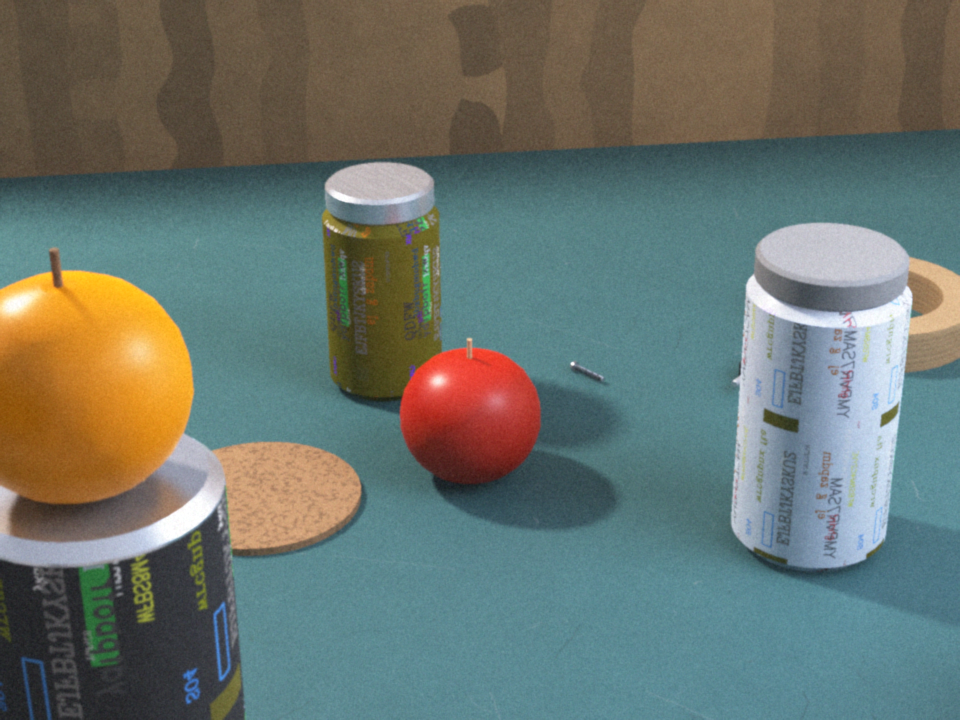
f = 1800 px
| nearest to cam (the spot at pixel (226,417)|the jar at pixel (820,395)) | jar at pixel (820,395) |
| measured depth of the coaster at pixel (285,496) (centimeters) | 89.4 |
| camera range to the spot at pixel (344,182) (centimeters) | 95.5 |
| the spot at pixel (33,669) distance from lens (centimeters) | 47.9 |
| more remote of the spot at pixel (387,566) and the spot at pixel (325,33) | spot at pixel (325,33) |
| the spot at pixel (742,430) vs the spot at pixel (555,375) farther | spot at pixel (555,375) |
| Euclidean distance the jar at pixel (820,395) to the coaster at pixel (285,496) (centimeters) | 27.3 |
